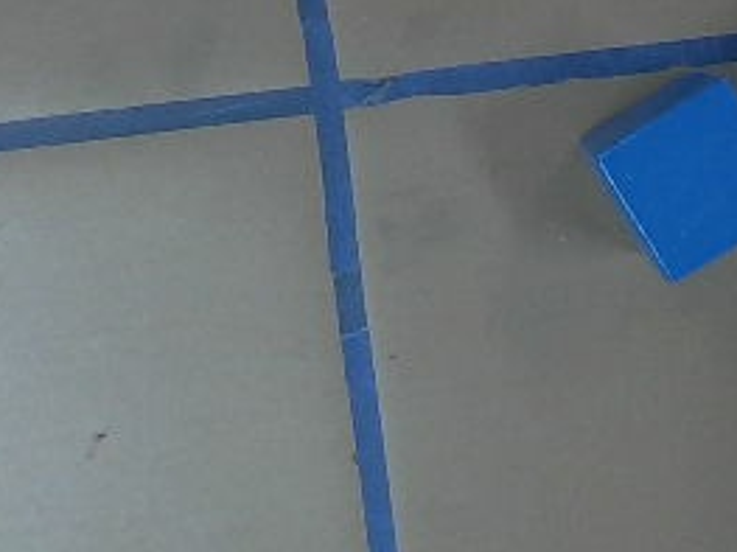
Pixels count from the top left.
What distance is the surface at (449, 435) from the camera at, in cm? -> 47.4 cm.
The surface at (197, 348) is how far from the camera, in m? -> 0.471 m.
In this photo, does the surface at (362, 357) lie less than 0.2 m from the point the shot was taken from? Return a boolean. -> False
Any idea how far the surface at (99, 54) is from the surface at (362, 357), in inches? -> 5.5 in.
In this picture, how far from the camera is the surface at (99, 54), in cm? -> 45.2 cm.
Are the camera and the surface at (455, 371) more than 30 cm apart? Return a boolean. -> True
